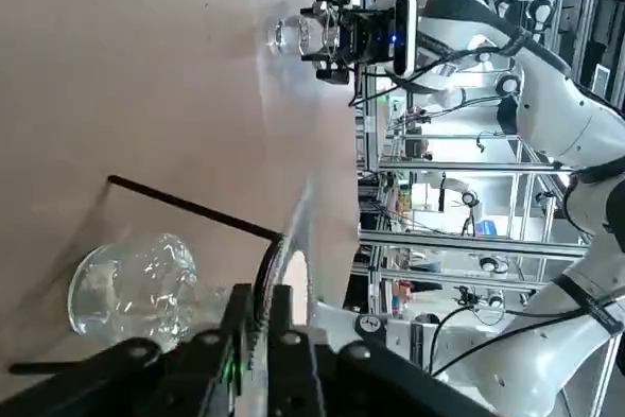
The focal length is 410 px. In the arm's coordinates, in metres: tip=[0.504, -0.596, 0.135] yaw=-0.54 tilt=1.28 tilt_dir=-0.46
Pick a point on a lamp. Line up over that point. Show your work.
Lamp: pixel (132, 288)
Spot straight below the gripper: (0, 273)
Gap right in the picture ≈ 0.051 m
Gap up in the picture ≈ -0.019 m
Picture right, in the arm's axes = (cos(yaw), sin(yaw)) = (cos(-0.54), sin(-0.54)) = (0.858, -0.514)
Picture up, in the arm's axes = (-sin(yaw), cos(yaw)) = (0.514, 0.858)
Move = gap right × picture right + gap up × picture up = 0.051 × (0.858, -0.514) + (-0.019) × (0.514, 0.858) = (0.034, -0.043) m
Goal = tip + move = (0.504, -0.596) + (0.034, -0.043) = (0.538, -0.639) m
Length of the move = √(0.034² + (-0.043)²) = 0.055 m
Already lined up (within 0.02 m)? 0.055 ≥ 0.02, so no
